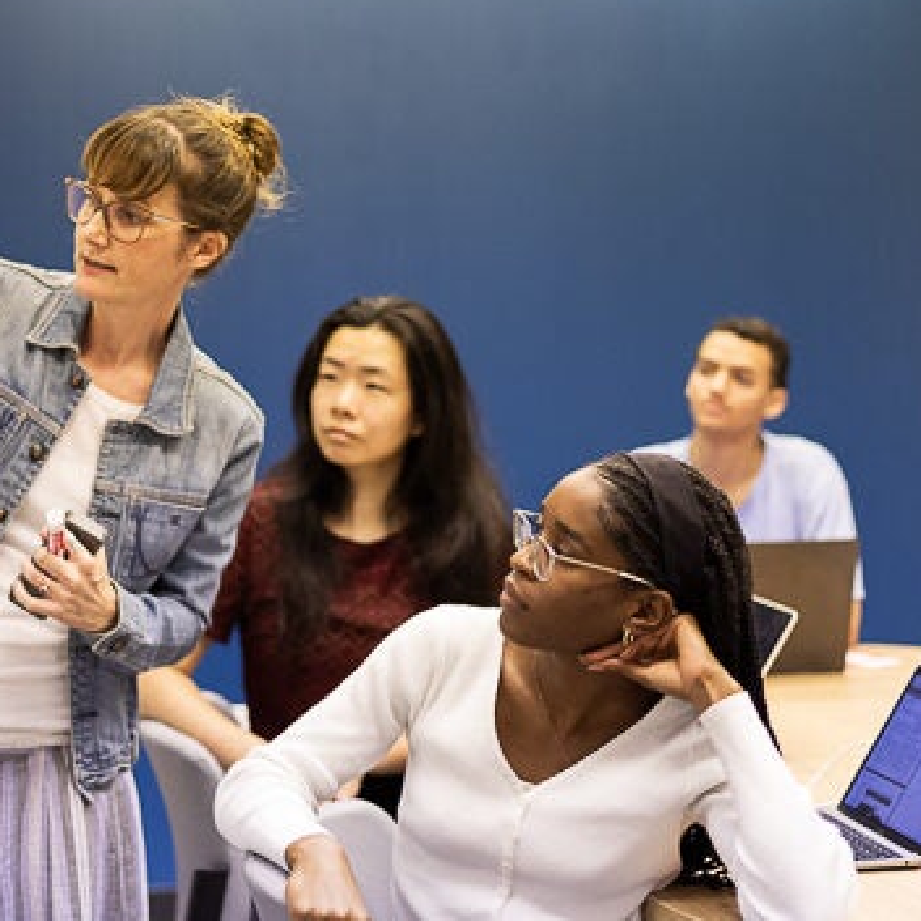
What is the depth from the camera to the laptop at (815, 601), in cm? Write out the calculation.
Edges: (804, 542), (804, 674)
Actual size parallel to the image plane ≈ 25.3 cm
Apparent size = 674 − 542 = 132 px
Focal length ≈ 1980 px
Depth = focal length × actual size / apparent size = 1980 × 25.3 / 132 = 379.5 cm
